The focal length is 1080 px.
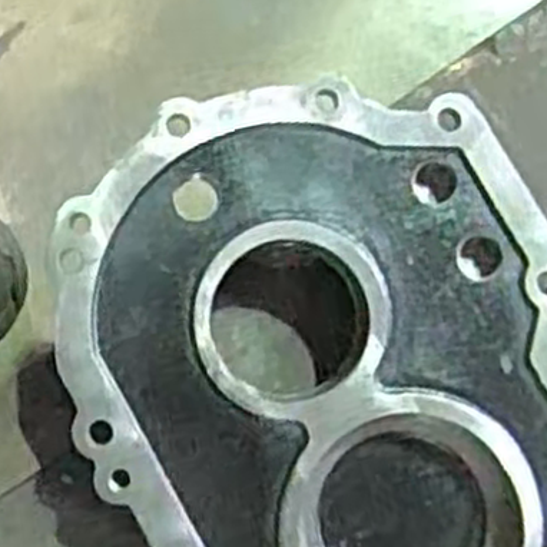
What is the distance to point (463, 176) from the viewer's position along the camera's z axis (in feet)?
1.665

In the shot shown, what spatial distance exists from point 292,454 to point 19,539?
140mm

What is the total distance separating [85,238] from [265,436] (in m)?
0.120

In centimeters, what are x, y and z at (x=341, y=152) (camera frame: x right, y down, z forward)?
(3.2, -5.7, 50.5)

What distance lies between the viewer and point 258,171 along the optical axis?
0.503 m

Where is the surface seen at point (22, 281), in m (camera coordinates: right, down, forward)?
(-0.150, 0.004, 0.645)

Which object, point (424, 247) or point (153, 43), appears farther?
point (153, 43)

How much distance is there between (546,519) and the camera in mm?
501

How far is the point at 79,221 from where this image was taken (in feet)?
1.624

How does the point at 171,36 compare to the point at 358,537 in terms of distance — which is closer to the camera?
the point at 358,537

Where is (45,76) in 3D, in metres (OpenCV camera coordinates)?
(-0.149, -0.128, 0.691)

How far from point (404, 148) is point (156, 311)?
0.455 feet

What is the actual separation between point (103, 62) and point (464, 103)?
0.282 m

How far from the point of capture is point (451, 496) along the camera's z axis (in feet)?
1.709

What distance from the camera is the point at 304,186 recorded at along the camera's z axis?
504mm

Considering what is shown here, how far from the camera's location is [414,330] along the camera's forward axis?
503 mm

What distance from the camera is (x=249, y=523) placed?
0.489 metres

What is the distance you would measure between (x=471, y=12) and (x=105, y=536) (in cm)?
40.7

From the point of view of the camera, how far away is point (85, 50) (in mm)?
694

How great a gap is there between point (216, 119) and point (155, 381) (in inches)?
4.87
